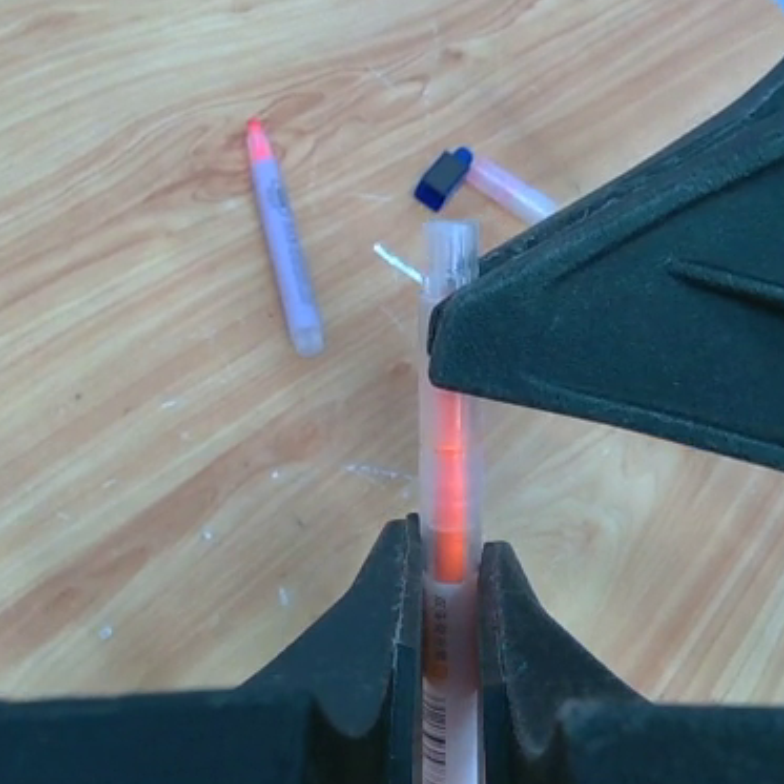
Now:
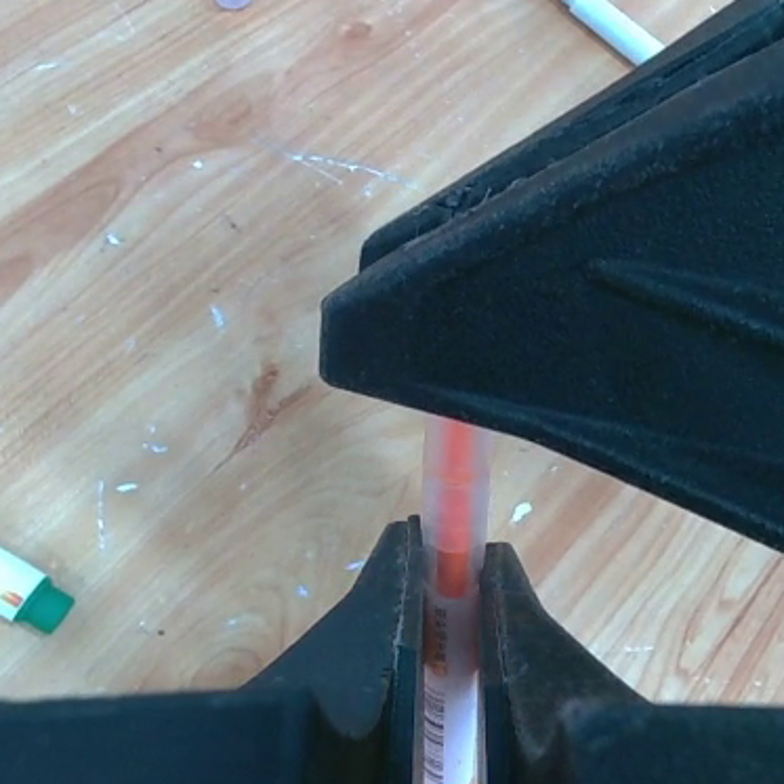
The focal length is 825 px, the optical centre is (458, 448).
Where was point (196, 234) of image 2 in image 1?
[271, 530]
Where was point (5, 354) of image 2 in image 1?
[120, 627]
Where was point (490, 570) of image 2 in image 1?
on the gripper
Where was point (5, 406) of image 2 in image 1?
[116, 670]
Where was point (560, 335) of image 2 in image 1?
moved
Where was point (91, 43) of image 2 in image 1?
[202, 385]
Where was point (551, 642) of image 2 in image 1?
on the gripper
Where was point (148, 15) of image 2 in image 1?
[245, 363]
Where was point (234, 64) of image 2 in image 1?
[306, 397]
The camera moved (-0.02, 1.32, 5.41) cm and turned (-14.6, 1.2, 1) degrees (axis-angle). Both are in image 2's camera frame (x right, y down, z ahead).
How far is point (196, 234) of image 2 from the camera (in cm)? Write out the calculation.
In image 1: (271, 530)
Lens distortion: small
Without the rotation = (271, 530) rotated by (14.6, -1.2, -1) degrees = (251, 322)
Disparity in y = 322 − 234 = 88 px
Pixels from centre = 322 − 448 = -126 px
Depth = (focal length × move down − pixels from centre × move ahead) / disparity = (825 × 1.32 − (-126) × 5.41) / 88 = (1089 − (-681.66)) / 88 = 1770.66 / 88 = 20.1 cm
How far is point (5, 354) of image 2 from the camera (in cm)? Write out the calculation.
In image 1: (120, 627)
Lens distortion: small
Without the rotation = (120, 627) rotated by (14.6, -1.2, -1) degrees = (109, 421)
Disparity in x = 109 − 5 = 104 px
Pixels from centre = 109 − 458 = -349 px
Depth = (focal length × move right − pixels from centre × move ahead) / disparity = (825 × (-0.02) − (-349) × 5.41) / 104 = (-16.5 − (-1888.09)) / 104 = 1871.59 / 104 = 18.0 cm
